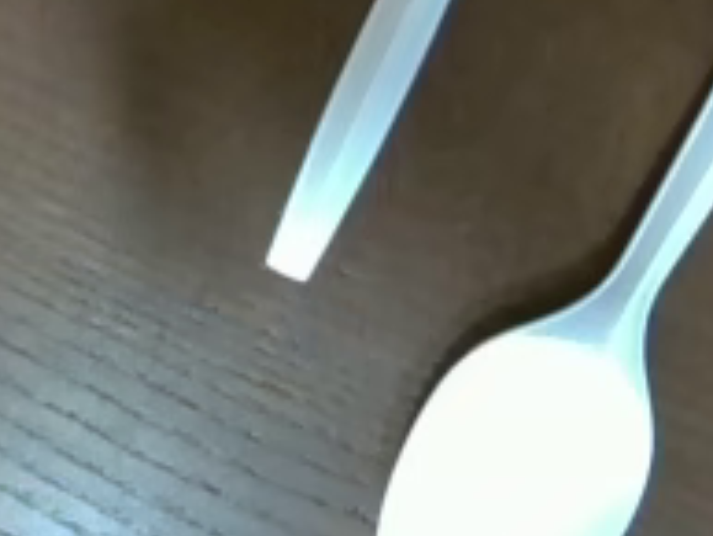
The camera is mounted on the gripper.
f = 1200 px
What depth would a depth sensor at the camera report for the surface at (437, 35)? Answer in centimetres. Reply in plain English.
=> Approximately 21.3cm.
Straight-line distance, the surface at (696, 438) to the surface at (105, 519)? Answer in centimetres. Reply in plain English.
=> It's about 10.2cm.
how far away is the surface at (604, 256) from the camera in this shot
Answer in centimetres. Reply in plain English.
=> About 21.7cm from the camera.
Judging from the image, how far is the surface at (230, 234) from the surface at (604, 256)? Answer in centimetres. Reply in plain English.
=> I'd say 6.3cm.
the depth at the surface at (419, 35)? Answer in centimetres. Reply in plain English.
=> About 21.3cm from the camera.
